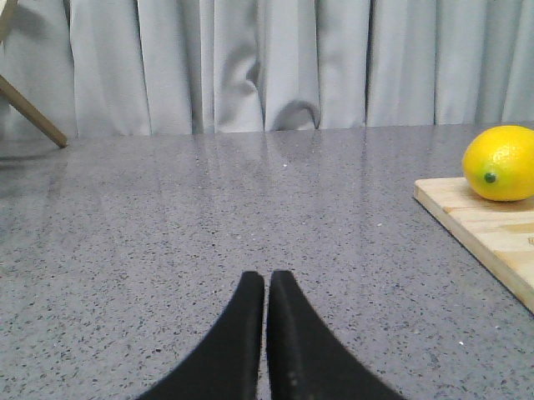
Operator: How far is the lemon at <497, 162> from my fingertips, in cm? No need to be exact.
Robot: 28
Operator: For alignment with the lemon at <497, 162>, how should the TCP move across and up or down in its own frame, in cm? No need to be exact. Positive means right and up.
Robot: 19, -3
